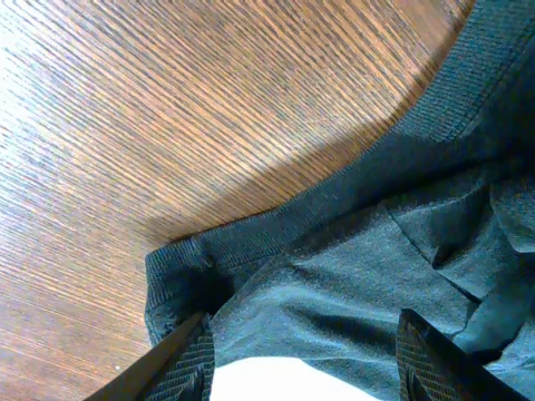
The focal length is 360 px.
Give me the depth of the shirt near (x=485, y=256). I need it in inches. Answer in JSON.
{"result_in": 5.3}
What's the lateral misalignment of the shirt near (x=485, y=256) relative to the jaws in inches? Answer in JSON. Positive means right.
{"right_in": 2.7}
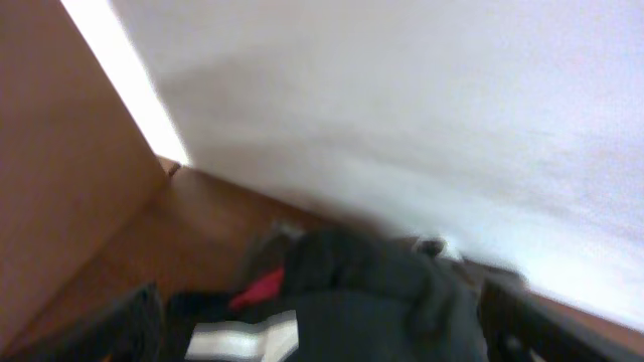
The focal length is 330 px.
Give me the depth of the black T-shirt near (x=372, y=287). I need it in inches. Answer in JSON.
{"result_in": 9.0}
What's the lateral misalignment of the red scrap near (x=260, y=290) relative to the jaws in inches? Answer in JSON. Use signs: + is right.
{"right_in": -1.8}
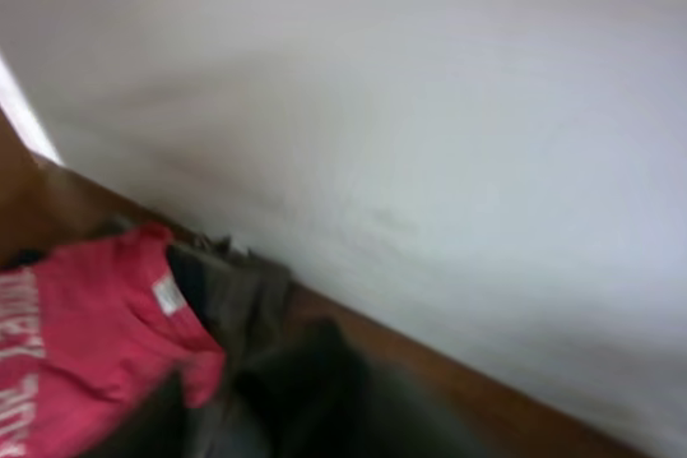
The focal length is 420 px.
Give me the depth of the grey garment near (x=245, y=294). I need it in inches. Answer in JSON.
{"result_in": 17.9}
What's the lateral misalignment of the grey garment near (x=245, y=294) relative to the jaws in inches? Answer in JSON. Count right as positive.
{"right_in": -1.7}
